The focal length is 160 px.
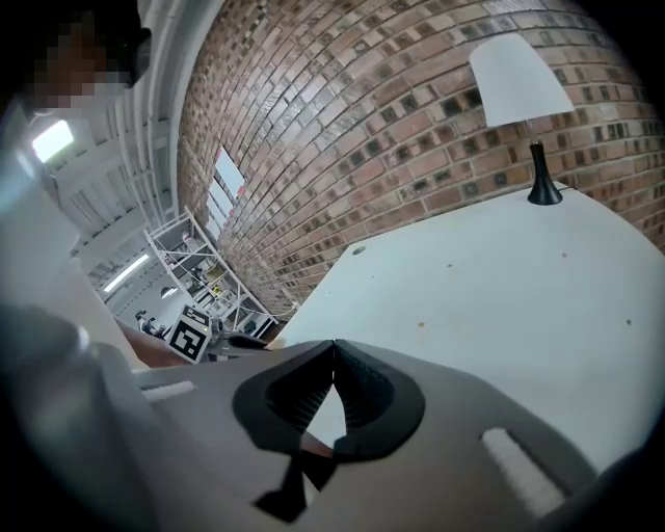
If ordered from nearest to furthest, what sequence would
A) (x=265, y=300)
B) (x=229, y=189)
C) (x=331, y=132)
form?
(x=331, y=132), (x=229, y=189), (x=265, y=300)

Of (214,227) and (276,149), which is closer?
(276,149)

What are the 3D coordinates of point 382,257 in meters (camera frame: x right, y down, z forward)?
(0.140, -0.023, 0.444)

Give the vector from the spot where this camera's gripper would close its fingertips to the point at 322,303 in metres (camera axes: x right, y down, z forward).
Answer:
(-0.025, 0.052, 0.308)

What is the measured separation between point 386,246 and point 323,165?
388mm

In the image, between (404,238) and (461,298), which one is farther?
(404,238)

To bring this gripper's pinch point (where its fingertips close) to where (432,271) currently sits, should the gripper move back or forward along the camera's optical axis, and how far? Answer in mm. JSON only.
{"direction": "forward", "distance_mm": 172}

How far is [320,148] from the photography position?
0.505m

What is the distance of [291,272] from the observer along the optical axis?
111.7cm

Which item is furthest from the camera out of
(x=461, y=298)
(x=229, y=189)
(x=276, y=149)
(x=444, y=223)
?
(x=229, y=189)

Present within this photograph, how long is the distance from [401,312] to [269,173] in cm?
80.9

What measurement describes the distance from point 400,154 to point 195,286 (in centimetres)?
240.3

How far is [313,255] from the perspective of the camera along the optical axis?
0.884 metres

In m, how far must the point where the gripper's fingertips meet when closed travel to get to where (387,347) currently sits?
0.146

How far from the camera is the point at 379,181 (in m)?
0.488

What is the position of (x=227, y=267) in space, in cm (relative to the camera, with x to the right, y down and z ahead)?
(-135.2, 3.1, 175.4)

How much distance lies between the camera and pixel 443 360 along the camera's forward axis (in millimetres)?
146

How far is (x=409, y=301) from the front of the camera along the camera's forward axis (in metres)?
0.254

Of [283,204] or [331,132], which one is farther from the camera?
[283,204]

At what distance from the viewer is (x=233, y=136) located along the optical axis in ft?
2.050

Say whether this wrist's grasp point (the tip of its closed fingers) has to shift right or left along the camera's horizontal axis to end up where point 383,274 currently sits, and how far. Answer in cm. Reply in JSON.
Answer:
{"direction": "right", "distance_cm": 12.5}

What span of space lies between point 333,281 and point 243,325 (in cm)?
215.4

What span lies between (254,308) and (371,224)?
227.8 cm

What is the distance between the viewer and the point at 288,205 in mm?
751

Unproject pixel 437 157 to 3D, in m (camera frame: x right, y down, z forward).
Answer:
(0.302, -0.315, 0.357)

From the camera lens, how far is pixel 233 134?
24.31 inches

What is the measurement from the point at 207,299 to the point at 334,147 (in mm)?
2939
